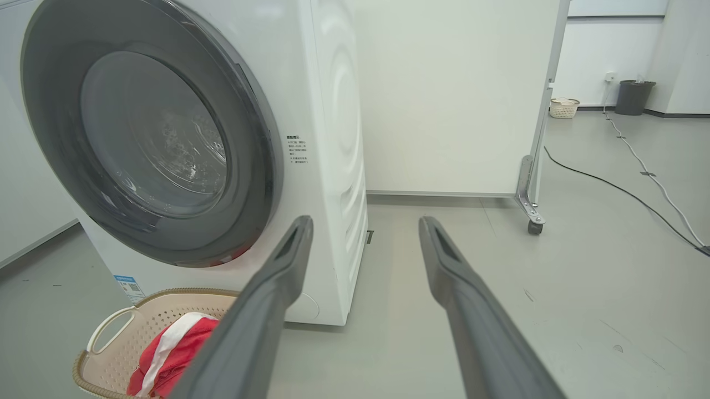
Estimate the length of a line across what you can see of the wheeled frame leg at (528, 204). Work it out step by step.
Physical size: about 24.0 cm
Edge pixels: (521, 164), (534, 234)
Size in pixels = sqrt((534 - 521)^2 + (234 - 164)^2) = 71 px
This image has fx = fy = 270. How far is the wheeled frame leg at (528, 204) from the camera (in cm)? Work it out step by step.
Distance = focal length * physical size / size in pixels = 270 * 24.0 / 71 = 91.3 cm
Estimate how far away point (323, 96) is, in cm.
41.6
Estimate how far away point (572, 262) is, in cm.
71.5
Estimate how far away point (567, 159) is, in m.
1.326
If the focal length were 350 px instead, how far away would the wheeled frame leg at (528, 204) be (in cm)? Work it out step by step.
Distance = focal length * physical size / size in pixels = 350 * 24.0 / 71 = 118.3 cm
